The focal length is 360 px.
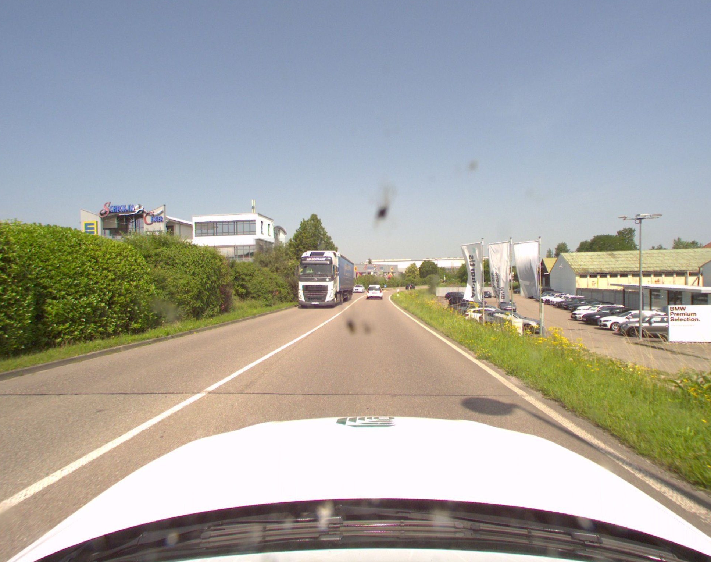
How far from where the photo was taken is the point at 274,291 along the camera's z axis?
25.2 metres

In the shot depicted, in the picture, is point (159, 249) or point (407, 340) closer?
point (407, 340)

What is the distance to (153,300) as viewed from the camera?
461 inches

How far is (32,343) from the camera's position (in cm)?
803

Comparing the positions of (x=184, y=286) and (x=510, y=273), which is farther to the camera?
(x=510, y=273)

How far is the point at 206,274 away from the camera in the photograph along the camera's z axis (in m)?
15.0

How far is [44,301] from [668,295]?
3780cm

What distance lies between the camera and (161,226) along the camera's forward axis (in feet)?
196

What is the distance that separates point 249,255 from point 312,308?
39895 mm

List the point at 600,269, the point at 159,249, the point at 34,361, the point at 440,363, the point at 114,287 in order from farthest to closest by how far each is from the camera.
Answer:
the point at 600,269, the point at 159,249, the point at 114,287, the point at 34,361, the point at 440,363

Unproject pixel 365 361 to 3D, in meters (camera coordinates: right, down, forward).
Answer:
(0.20, 1.59, 7.11)

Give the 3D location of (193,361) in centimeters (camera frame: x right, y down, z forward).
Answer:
(-340, 168, 756)

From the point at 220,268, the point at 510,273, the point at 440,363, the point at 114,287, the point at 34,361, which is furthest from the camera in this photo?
the point at 510,273

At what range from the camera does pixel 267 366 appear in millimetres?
6844

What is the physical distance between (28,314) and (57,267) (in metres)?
1.64

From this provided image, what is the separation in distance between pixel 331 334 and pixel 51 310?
7003 mm

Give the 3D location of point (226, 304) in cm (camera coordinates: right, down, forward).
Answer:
(-622, 111, 1730)

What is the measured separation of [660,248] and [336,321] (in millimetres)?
69637

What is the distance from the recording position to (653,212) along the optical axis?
21.0 metres

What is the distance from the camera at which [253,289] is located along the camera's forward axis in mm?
22310

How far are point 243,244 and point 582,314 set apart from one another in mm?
50075

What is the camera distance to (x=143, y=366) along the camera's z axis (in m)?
7.41

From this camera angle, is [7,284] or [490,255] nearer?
[7,284]
